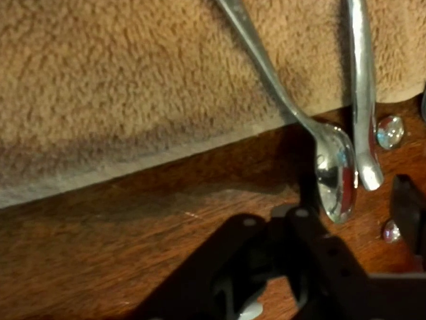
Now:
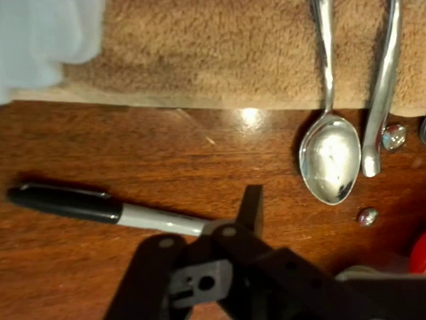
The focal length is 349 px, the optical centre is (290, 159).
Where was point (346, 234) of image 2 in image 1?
[374, 258]
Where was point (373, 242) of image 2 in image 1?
[407, 255]
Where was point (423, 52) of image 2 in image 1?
[402, 14]
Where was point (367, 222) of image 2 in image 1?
[395, 236]
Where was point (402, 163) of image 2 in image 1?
[412, 155]
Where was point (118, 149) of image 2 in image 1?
[45, 262]
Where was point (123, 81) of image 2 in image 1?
[13, 169]
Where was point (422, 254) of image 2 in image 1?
out of view
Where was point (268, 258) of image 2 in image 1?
on the gripper
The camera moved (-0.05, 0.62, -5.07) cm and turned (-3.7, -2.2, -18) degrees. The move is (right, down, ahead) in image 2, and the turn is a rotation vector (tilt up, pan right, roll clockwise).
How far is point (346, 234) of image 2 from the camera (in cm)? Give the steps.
Same point in image 1: (374, 258)
Lens distortion: small
Without the rotation = (374, 258) rotated by (3.7, 2.2, 18) degrees = (355, 258)
Parallax in y = 258 − 234 = 24 px
Pixels from centre = 258 − 159 = 99 px
Depth = (focal length × move down − pixels from centre × move ahead) ÷ parallax = (349 × 0.62 − 99 × (-5.07)) ÷ 24 = (216.38 − (-501.93)) ÷ 24 = 718.31 ÷ 24 = 29.9 cm
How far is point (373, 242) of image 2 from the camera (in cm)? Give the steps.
Same point in image 1: (407, 255)
Lens distortion: small
Without the rotation = (407, 255) rotated by (3.7, 2.2, 18) degrees = (388, 266)
Parallax in y = 266 − 242 = 24 px
Pixels from centre = 266 − 159 = 107 px
Depth = (focal length × move down − pixels from centre × move ahead) ÷ parallax = (349 × 0.62 − 107 × (-5.07)) ÷ 24 = (216.38 − (-542.49)) ÷ 24 = 758.87 ÷ 24 = 31.6 cm
